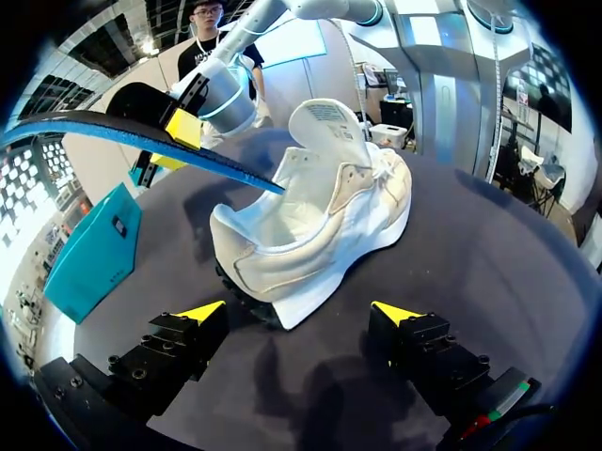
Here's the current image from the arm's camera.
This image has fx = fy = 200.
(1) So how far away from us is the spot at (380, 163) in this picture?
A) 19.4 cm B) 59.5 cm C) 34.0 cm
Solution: A
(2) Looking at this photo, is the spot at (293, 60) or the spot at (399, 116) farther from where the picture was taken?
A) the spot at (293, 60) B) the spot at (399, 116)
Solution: B
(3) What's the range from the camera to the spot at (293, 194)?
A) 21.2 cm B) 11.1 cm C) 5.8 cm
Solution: A
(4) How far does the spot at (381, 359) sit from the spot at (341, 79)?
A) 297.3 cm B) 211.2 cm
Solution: A
